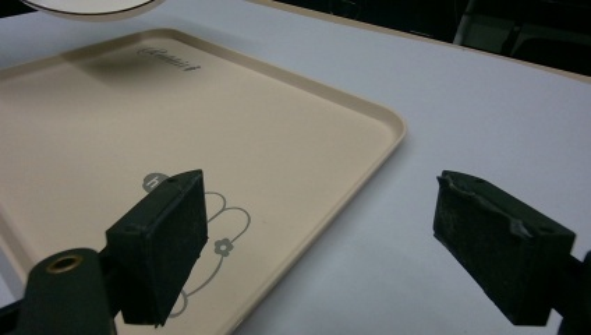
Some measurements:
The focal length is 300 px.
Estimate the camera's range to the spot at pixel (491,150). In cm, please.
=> 25.7 centimetres
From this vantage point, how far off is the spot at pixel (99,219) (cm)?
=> 19.5 centimetres
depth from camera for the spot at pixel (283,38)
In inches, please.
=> 17.8 inches
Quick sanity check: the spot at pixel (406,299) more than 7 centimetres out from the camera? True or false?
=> True
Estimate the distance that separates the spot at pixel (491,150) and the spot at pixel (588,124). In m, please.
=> 0.118 metres
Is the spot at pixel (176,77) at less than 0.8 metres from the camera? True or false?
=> True
